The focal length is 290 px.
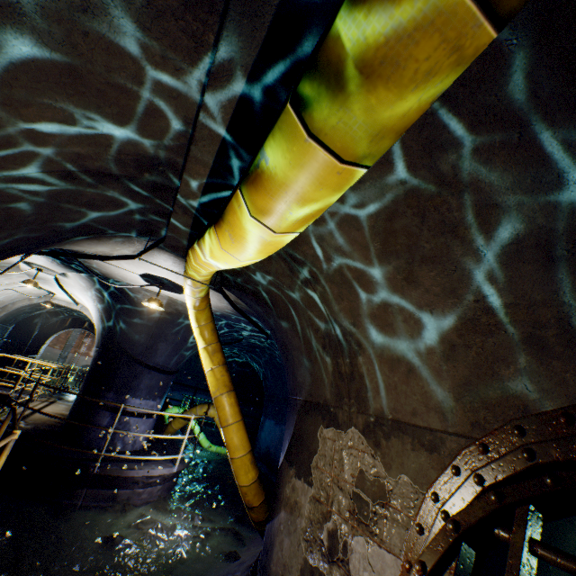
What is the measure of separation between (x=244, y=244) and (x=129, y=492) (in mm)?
7545

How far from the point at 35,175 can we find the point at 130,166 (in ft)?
2.42

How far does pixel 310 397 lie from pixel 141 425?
20.2 ft

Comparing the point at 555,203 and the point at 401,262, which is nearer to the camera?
the point at 555,203

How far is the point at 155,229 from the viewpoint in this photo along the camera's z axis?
3871 mm

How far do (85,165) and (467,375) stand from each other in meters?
3.56

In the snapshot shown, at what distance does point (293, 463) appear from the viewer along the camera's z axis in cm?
400

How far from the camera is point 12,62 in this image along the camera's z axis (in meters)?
1.56

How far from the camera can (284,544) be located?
141 inches

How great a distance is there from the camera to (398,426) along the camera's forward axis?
2.70m

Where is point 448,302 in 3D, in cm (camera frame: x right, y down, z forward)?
(121, 11, 218)

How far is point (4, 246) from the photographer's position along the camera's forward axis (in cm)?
316

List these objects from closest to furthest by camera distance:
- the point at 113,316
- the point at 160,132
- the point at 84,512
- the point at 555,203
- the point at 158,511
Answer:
the point at 555,203 → the point at 160,132 → the point at 84,512 → the point at 158,511 → the point at 113,316

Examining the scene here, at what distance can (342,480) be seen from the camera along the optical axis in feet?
10.3

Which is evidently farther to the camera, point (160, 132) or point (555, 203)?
point (160, 132)

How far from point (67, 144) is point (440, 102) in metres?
2.60

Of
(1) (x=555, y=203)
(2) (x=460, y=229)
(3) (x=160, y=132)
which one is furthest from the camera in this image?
(3) (x=160, y=132)

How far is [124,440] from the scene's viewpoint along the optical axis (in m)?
7.45

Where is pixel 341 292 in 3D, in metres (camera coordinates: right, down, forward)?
(0.58, 0.05, 3.10)

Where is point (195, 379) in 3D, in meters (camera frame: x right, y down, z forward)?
(-5.22, 5.16, 16.28)

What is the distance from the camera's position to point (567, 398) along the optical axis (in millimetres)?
1669

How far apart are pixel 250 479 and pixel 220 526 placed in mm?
3113

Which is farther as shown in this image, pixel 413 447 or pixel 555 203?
pixel 413 447
